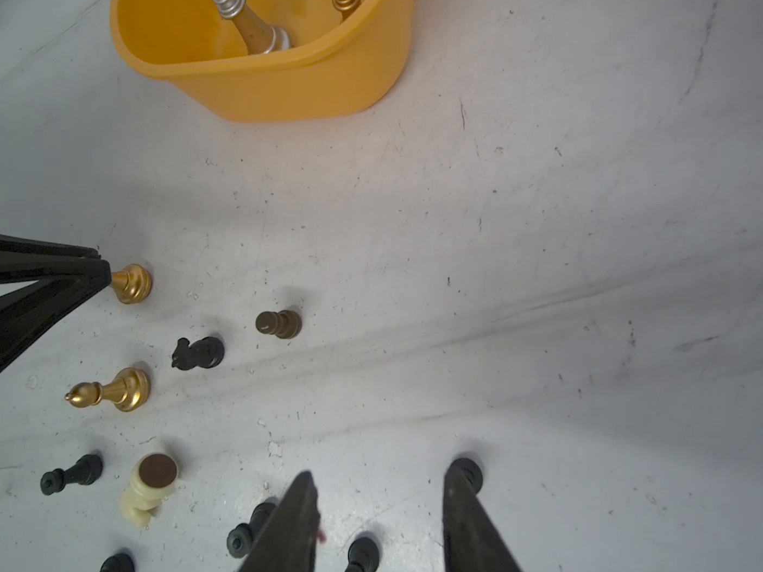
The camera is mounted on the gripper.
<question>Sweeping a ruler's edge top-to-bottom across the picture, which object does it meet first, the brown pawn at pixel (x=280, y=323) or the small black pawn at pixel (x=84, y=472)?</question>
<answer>The brown pawn</answer>
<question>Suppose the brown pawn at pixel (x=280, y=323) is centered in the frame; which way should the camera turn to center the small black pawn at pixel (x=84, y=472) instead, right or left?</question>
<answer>Left</answer>
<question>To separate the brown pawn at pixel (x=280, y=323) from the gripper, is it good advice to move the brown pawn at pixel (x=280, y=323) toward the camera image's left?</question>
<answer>Yes</answer>
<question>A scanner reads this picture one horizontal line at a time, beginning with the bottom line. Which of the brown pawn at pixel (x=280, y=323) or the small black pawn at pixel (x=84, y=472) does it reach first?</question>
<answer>The small black pawn</answer>
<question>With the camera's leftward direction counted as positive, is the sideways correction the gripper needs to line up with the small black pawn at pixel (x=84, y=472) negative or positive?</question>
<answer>Positive</answer>
